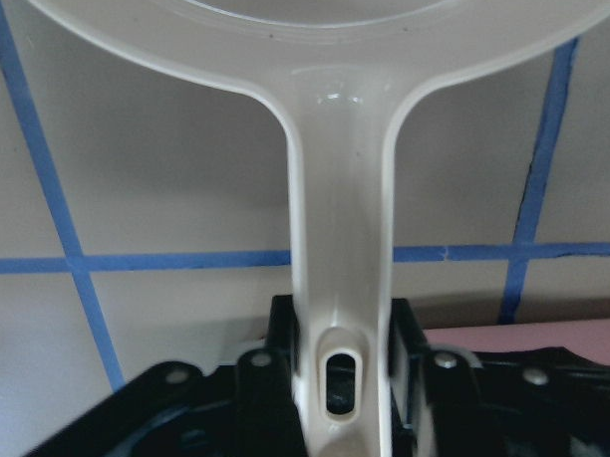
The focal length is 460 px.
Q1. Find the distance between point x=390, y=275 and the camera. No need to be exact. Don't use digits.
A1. fifteen centimetres

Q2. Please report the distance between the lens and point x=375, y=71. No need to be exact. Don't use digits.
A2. fourteen centimetres

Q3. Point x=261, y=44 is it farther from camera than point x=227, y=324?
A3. no

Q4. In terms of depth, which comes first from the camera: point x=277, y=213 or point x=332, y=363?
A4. point x=332, y=363

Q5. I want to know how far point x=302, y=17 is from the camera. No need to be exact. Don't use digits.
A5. sixteen centimetres

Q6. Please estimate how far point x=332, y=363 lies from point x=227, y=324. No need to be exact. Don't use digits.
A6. eleven centimetres

